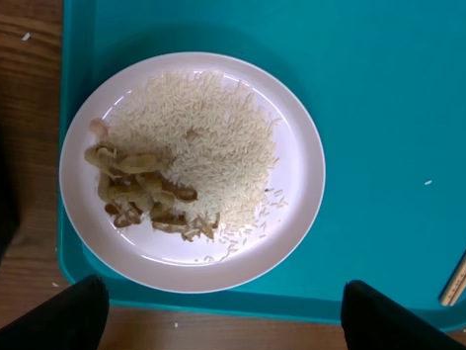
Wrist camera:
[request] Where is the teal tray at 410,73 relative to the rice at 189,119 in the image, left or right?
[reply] right
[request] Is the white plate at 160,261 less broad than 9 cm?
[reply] nope
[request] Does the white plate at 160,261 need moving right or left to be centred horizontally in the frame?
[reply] right
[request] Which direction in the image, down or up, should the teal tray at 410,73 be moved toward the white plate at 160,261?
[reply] down
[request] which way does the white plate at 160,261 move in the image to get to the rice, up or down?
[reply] up
